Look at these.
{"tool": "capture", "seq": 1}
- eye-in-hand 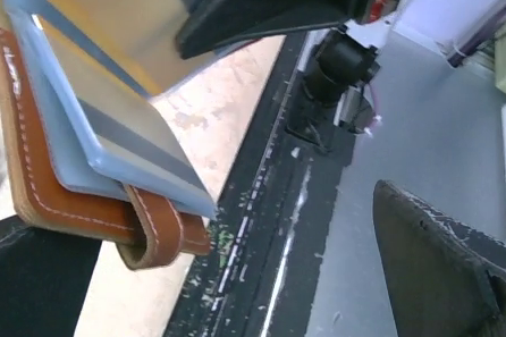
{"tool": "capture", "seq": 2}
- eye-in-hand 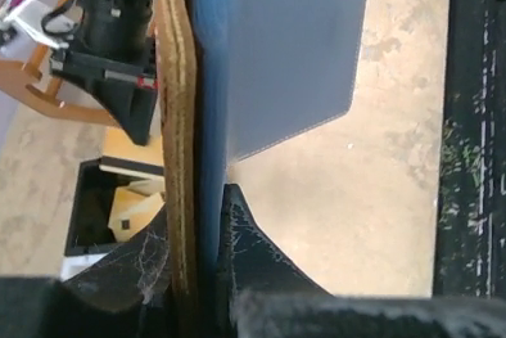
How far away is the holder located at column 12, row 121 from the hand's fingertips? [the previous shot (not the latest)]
7.2 centimeters
